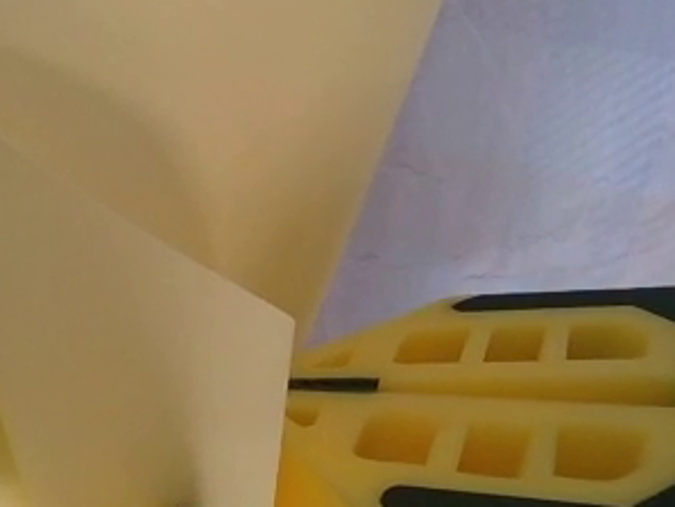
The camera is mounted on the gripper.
distance from the yellow paper at 152,23 to the surface at 322,96 (meters) ... 0.04
the surface at 75,152–the surface at 225,492 distance (meters) ... 0.04
camera-to-yellow paper at 152,23 distance (meters) ... 0.10
